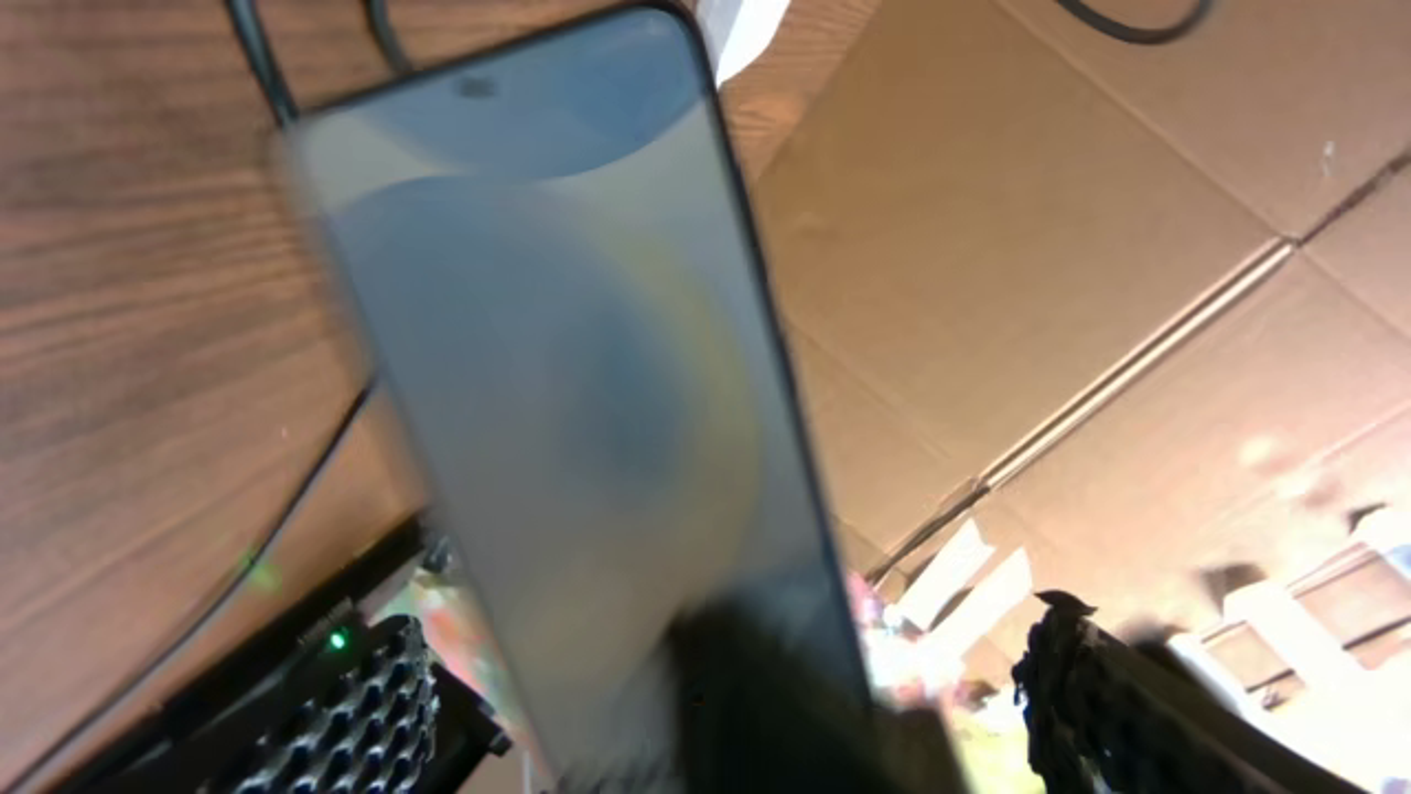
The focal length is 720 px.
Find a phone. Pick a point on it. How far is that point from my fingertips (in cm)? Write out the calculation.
Where the fingertips would meet: at (700, 652), depth ≈ 9.5 cm
Phone: at (521, 188), depth ≈ 12.0 cm
Forward = object depth - fingertip depth = 12.0 - 9.5 = 2.5 cm
Right of the fingertips ≈ -3.0 cm
Down from the fingertips ≈ -6.9 cm
Total distance = sqrt(forward^2 + right^2 + down^2) = sqrt(2.5^2 + (-3.0)^2 + (-6.9)^2) = 7.9 cm
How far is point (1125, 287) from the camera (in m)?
0.735
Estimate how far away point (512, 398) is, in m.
0.130
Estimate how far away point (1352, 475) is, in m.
0.725
